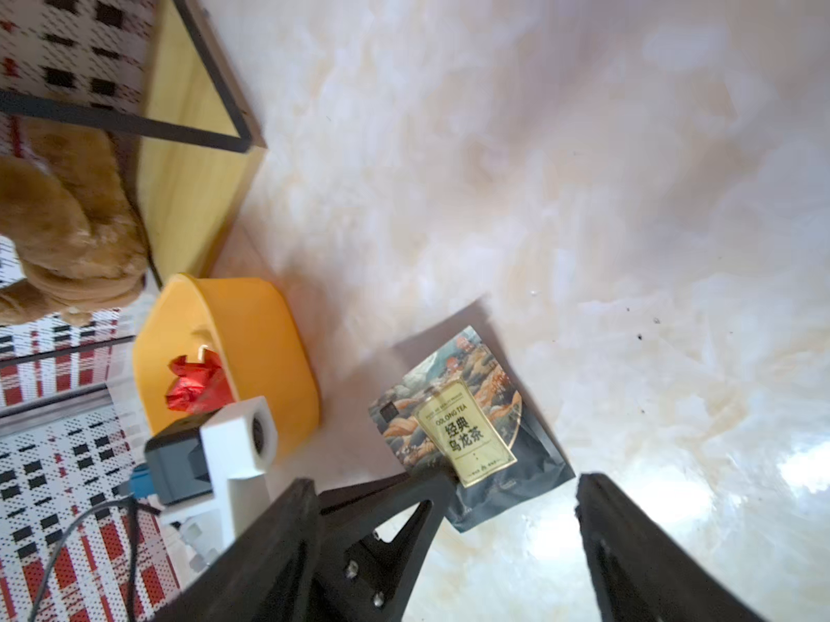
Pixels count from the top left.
Operator: If a spotlight crossed the photo starting at the right edge, would it light the yellow storage box at x=268, y=323 before or after lighting the centre?
Robot: After.
Operator: Pushed sideways the short way to the frame's border, which border does the yellow storage box at x=268, y=323 hit, left or right?
Robot: Left.
